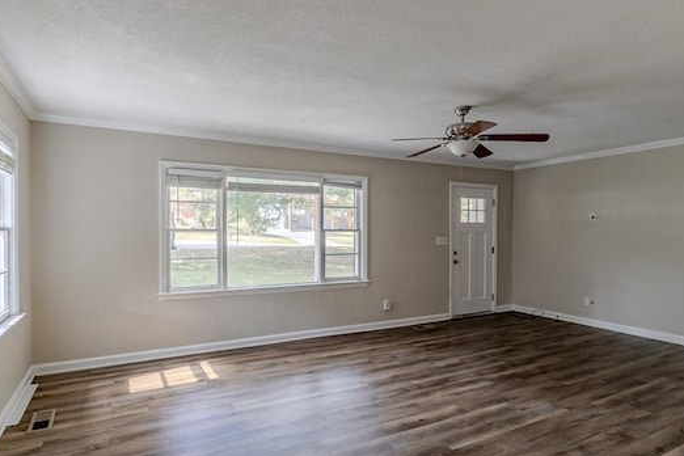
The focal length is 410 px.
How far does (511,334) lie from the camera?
219 inches

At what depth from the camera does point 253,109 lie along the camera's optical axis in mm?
3770

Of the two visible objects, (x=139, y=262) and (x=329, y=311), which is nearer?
(x=139, y=262)

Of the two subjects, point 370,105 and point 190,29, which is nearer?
point 190,29

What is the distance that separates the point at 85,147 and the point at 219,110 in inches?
57.6

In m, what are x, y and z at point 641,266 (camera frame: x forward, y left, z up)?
(5.49, -3.89, -0.51)

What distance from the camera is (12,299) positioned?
3211 mm

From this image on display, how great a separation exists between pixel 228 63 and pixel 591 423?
3.62 m

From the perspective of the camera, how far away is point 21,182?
3.44 metres

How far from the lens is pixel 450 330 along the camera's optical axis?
572 centimetres

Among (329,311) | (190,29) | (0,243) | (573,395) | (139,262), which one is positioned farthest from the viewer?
(329,311)

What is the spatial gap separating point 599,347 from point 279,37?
195 inches

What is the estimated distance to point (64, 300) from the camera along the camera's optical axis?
390 centimetres

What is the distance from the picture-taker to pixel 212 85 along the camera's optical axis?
317cm

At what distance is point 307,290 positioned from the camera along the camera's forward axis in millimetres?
5243

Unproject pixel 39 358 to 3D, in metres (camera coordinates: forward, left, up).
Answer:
(3.79, 2.90, -1.25)

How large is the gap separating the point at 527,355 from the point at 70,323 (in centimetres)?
484

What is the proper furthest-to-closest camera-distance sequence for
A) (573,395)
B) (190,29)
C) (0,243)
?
(573,395) > (0,243) > (190,29)

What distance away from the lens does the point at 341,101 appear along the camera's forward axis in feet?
11.7

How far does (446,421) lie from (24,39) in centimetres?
373

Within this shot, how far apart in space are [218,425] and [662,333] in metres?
5.47

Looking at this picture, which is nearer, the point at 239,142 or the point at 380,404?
the point at 380,404

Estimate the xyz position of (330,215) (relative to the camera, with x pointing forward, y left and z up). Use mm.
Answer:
(5464, 154, 163)
